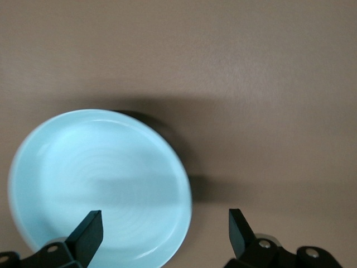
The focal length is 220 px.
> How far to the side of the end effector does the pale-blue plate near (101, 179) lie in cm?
left 7.1 centimeters
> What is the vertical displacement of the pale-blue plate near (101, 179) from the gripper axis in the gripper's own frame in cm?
up 0.6 centimeters
